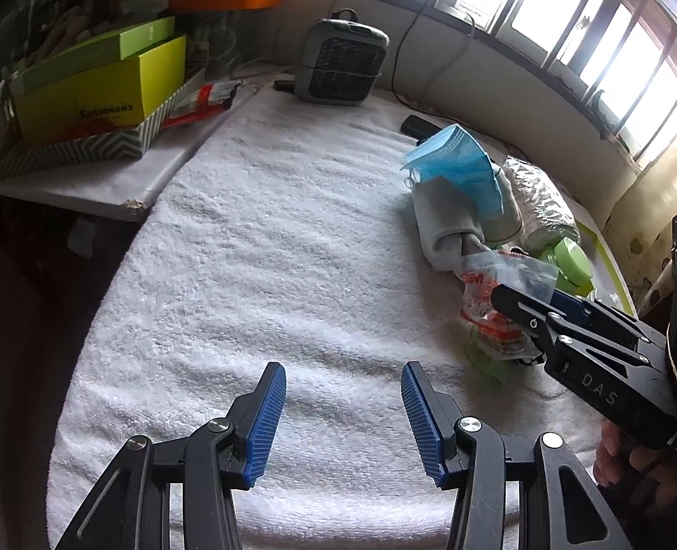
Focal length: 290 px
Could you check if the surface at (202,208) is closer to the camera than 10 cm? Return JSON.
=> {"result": false}
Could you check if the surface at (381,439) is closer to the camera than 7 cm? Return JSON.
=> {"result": false}
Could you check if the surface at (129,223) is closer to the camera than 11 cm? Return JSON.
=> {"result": false}
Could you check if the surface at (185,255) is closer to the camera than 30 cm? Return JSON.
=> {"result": true}
